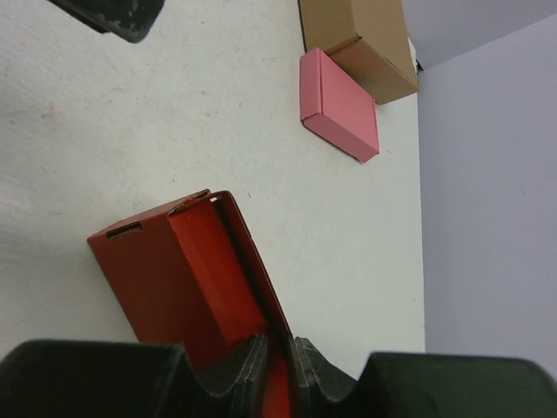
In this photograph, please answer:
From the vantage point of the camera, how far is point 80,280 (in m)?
0.176

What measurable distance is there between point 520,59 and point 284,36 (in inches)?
20.53

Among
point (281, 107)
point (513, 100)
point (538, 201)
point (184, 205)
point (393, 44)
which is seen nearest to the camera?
point (184, 205)

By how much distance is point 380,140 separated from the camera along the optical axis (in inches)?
18.75

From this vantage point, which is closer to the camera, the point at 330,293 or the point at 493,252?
the point at 330,293

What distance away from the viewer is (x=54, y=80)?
0.600 feet

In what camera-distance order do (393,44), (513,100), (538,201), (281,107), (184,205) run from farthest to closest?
(513,100), (538,201), (393,44), (281,107), (184,205)

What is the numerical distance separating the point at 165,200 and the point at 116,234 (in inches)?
2.66

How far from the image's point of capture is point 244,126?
0.283 meters

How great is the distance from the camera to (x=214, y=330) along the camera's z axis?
138mm

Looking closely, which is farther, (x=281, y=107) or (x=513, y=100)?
(x=513, y=100)

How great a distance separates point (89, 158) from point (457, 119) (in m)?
0.663

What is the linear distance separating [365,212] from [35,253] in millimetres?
331

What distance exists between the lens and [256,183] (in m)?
0.281

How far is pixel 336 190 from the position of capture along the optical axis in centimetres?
36.8

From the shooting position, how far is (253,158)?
28.5cm

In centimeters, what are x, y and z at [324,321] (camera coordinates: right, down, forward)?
(4.4, 10.5, 31.5)

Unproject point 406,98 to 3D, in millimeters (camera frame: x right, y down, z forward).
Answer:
(222, -186, 580)

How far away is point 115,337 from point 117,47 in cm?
17.4

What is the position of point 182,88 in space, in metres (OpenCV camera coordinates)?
(-0.067, -0.085, 0.244)

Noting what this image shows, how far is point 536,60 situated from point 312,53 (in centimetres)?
50.3

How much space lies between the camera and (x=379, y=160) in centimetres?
46.2
